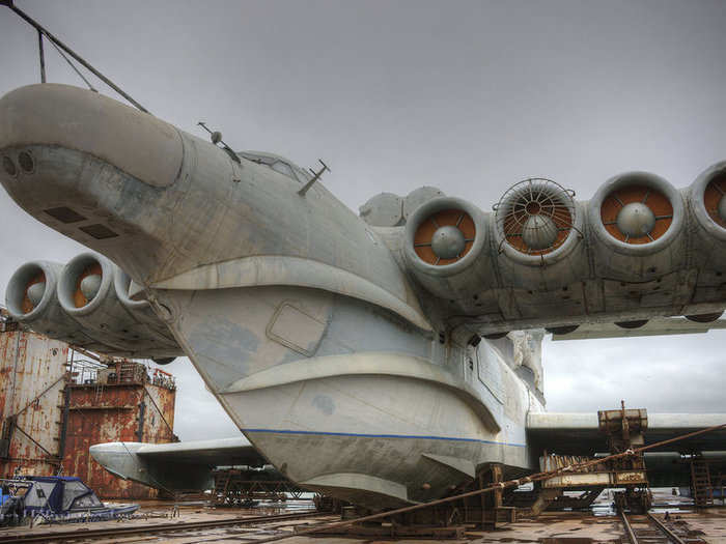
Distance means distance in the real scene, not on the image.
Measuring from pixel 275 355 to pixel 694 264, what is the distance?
6585mm

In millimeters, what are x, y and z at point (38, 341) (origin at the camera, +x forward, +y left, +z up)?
(22172, 12563, -2694)

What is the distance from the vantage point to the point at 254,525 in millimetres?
13336

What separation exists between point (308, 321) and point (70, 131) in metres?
3.97

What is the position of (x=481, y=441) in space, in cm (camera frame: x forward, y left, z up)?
(1174, -244, -349)

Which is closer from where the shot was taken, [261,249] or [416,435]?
[261,249]

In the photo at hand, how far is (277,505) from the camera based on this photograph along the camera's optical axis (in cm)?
2420

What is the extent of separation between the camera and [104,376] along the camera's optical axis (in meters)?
28.8

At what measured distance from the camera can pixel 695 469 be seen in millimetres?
18312

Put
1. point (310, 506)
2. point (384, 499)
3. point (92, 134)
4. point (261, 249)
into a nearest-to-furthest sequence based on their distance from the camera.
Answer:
point (92, 134) → point (261, 249) → point (384, 499) → point (310, 506)

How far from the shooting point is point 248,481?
2009cm

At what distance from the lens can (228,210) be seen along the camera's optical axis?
303 inches

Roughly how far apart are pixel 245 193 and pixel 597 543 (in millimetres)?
7581

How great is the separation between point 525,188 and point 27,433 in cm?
2132

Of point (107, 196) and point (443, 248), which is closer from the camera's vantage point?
point (107, 196)

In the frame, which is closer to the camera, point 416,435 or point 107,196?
point 107,196

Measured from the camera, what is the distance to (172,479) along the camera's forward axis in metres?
20.8

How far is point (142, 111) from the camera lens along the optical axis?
24.4 ft

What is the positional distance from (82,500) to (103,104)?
11480 millimetres

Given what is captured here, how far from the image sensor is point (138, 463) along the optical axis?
19.1m

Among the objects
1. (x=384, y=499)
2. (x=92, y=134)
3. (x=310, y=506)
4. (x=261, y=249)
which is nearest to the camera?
(x=92, y=134)

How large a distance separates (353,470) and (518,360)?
1274cm

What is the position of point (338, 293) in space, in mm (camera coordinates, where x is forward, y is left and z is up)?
(8742, 373, -333)
